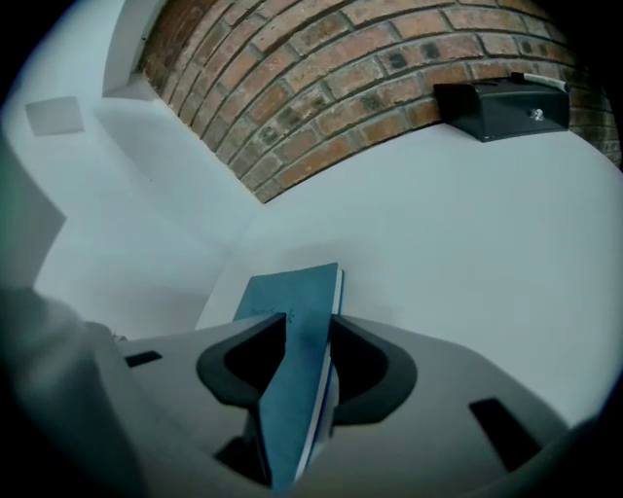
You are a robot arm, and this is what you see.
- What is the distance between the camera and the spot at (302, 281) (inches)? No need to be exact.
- 6 in
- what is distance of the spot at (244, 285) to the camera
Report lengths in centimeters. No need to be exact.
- 23 cm
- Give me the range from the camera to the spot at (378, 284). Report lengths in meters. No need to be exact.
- 0.11 m
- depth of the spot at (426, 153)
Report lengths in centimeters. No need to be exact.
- 17 cm
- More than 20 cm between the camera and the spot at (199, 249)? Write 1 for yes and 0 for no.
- 1
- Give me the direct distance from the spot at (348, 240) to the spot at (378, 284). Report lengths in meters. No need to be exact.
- 0.06 m
